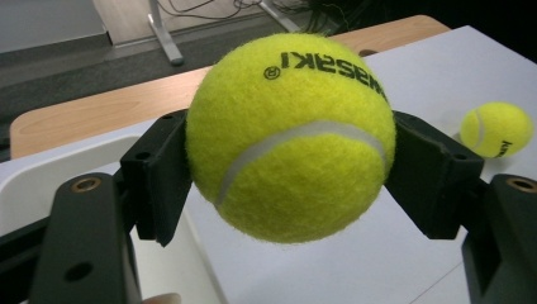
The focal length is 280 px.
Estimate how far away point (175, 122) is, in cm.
9.7
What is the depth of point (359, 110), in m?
0.075
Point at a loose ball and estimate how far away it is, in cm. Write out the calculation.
Pixel: (494, 131)
Opposite edges: (496, 101), (496, 157)
Span in the image = 157 - 101 = 56 px
Physical span ≈ 6.5 cm
Distance from the camera = focal length * physical span / span in the image = 280 * 6.5 / 56 = 32.5 cm
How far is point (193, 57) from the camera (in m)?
1.560
